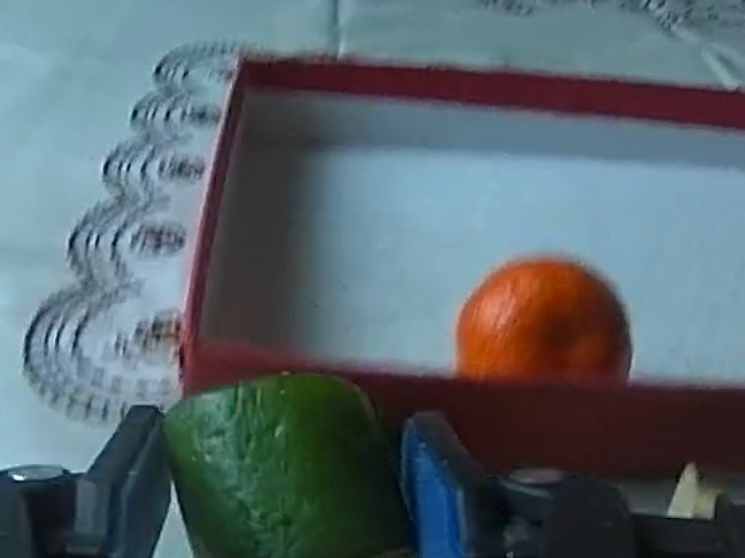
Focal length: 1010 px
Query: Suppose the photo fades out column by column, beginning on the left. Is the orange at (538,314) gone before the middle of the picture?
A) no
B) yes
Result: A) no
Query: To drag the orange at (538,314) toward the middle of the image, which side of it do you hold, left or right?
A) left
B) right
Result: A) left
